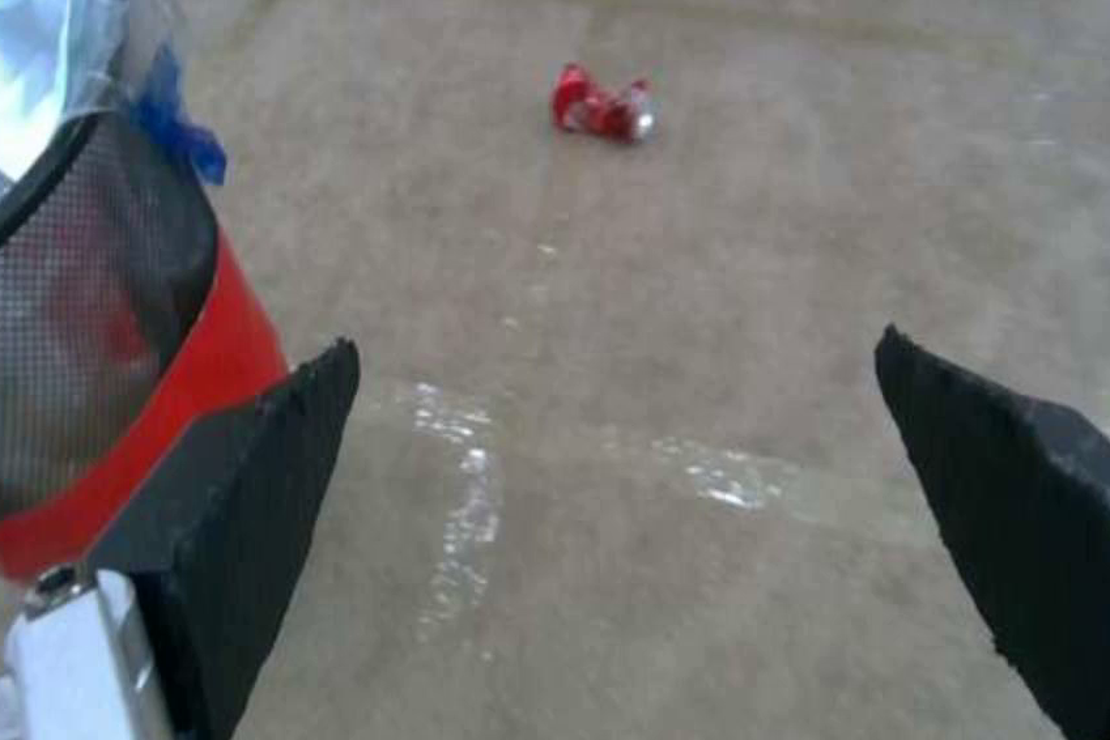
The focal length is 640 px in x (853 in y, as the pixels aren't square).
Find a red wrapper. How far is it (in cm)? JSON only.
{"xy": [604, 105], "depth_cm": 75.9}
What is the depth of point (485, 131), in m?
0.805
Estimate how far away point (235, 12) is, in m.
0.976
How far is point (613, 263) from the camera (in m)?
0.681
